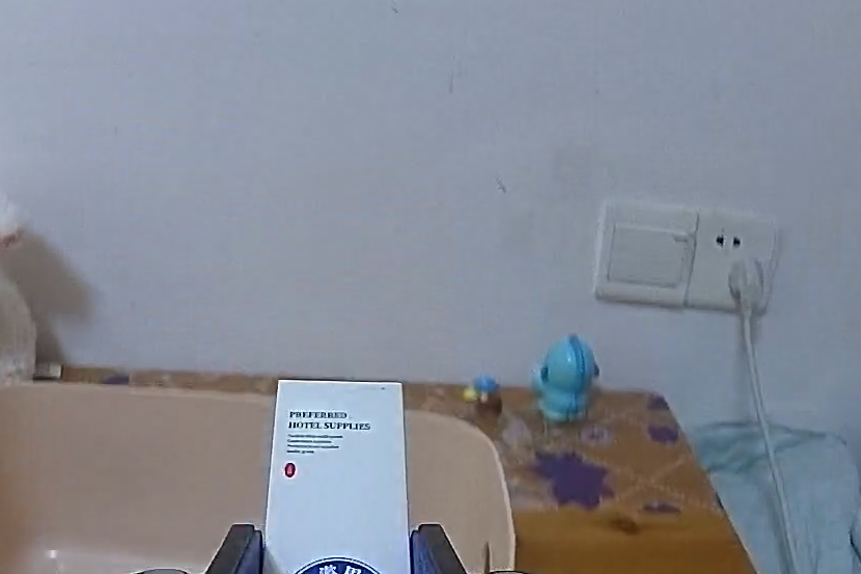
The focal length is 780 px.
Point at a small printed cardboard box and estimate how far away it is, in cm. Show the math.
Location: (335, 515)
Endpoints: (266, 505), (406, 508)
Apparent size = sqrt((406 - 266)^2 + (508 - 505)^2) = 140 px
Physical size ≈ 2.7 cm
Distance from the camera = focal length * physical size / apparent size = 780 * 2.7 / 140 = 15.0 cm
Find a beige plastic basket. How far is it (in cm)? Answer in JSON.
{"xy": [76, 487], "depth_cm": 44.7}
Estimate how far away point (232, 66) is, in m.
0.611
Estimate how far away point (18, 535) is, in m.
0.453
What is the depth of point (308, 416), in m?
0.164
